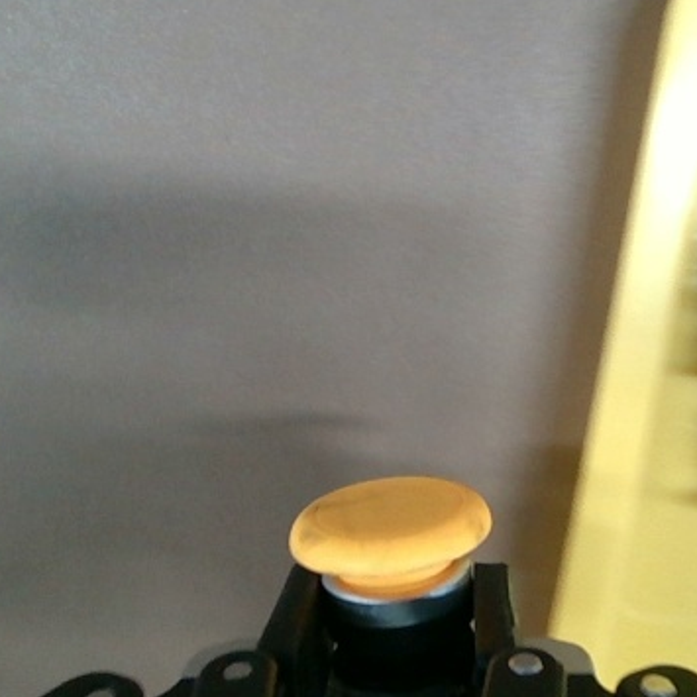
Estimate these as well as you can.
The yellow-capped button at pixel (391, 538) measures four centimetres across.
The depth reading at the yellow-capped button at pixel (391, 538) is fourteen centimetres.
